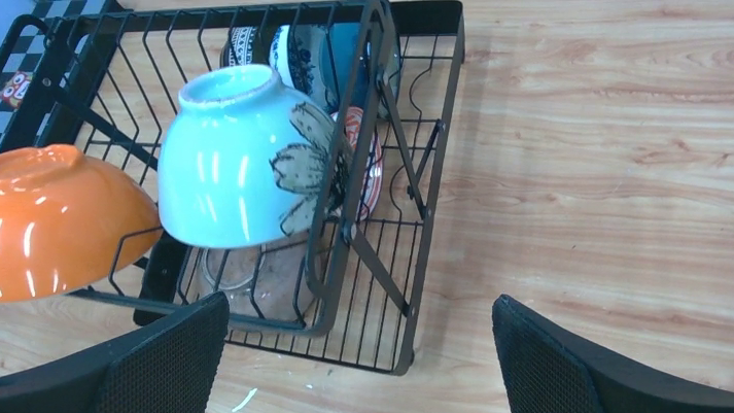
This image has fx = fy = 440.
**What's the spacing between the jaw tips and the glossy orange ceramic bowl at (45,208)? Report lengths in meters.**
It's 0.194 m.

